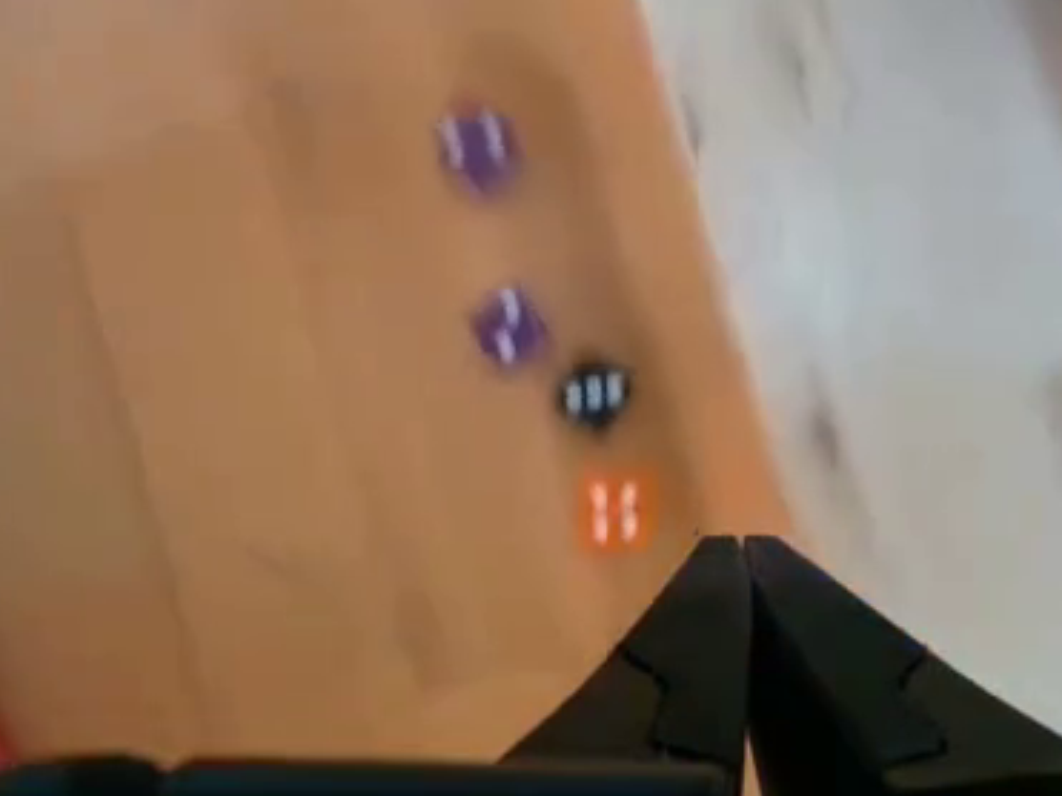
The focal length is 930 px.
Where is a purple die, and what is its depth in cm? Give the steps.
Location: (510, 324)
Endpoints: (489, 299), (529, 359)
Size in the image = sqrt((529 - 489)^2 + (359 - 299)^2) = 72 px
Actual size ≈ 1.6 cm
Depth = focal length * actual size / size in the image = 930 * 1.6 / 72 = 20.7 cm
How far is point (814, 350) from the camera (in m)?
0.210
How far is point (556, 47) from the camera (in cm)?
21.0
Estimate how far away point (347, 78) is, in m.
0.207
